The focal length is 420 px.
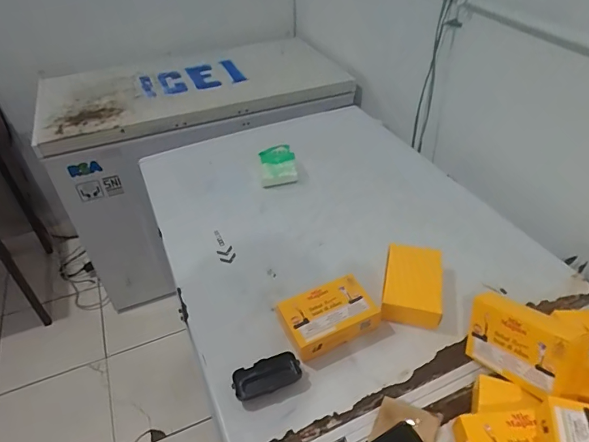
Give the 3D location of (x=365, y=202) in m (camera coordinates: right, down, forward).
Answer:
(0.189, -0.051, 1.133)

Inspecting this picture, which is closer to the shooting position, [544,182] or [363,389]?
[363,389]

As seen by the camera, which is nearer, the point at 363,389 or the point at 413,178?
the point at 363,389

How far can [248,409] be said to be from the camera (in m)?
0.679

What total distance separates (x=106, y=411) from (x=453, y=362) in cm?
159.5

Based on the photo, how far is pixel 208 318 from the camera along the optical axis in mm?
966

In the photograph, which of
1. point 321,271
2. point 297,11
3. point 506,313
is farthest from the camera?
point 297,11

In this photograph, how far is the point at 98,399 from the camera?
1.815 metres

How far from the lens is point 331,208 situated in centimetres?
111.8

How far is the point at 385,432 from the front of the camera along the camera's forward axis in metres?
0.624

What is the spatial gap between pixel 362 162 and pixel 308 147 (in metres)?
0.151

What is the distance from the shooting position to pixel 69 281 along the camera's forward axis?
2.376m

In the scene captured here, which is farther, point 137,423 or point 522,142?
point 137,423

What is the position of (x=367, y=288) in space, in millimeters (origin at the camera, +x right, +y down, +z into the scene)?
(176, 161, 1014)

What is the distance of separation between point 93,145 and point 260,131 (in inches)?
25.52

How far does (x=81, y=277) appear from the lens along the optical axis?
240.8 centimetres

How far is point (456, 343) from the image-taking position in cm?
74.7

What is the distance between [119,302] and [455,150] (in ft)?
5.677

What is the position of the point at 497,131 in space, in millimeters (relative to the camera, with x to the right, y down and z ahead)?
(609, -269, 1269)

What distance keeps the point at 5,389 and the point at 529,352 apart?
2.063 metres

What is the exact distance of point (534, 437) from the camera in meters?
0.527

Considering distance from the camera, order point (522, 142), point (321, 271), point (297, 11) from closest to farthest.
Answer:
1. point (321, 271)
2. point (522, 142)
3. point (297, 11)

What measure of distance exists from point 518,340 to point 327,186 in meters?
0.623
